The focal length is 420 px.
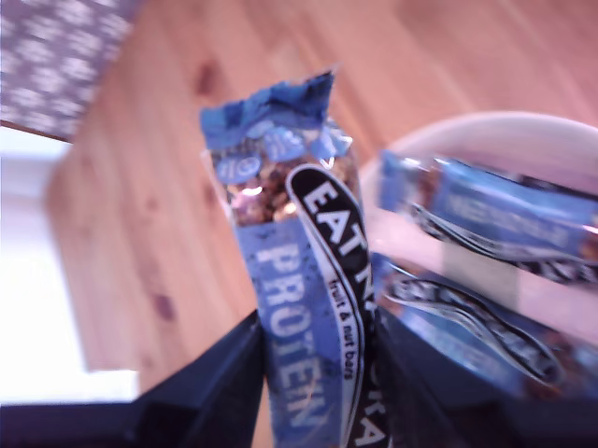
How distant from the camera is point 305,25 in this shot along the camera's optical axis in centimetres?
33.2

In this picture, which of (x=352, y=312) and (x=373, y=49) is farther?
(x=373, y=49)

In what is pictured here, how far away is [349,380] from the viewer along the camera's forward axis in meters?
0.12

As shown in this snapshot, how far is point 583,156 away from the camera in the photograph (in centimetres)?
19.1

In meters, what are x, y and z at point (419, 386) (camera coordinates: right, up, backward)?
(0.023, -0.032, -0.087)

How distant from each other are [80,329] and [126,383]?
16.7 centimetres

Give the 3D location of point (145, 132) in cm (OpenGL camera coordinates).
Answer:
(-19.0, 11.5, -50.4)

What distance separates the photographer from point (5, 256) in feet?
1.92

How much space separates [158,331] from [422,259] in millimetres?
350

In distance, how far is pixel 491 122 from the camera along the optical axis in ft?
0.67

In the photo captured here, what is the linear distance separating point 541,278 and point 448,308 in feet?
0.16

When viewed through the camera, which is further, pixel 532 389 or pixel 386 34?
pixel 386 34

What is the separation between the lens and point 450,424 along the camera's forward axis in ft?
0.24

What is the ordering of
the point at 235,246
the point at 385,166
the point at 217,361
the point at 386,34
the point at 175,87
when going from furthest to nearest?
the point at 175,87, the point at 235,246, the point at 386,34, the point at 385,166, the point at 217,361

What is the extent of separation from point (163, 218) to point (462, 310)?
1.152 ft

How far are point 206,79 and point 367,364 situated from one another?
0.37m

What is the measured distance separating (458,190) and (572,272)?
62 millimetres

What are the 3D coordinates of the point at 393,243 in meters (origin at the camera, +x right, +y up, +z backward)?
(0.055, -0.009, -0.261)

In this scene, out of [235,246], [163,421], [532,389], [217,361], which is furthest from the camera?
[235,246]

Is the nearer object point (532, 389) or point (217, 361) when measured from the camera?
point (217, 361)

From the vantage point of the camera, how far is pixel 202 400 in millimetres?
80

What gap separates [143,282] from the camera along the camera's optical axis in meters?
0.51

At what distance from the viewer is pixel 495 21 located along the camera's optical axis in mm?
236
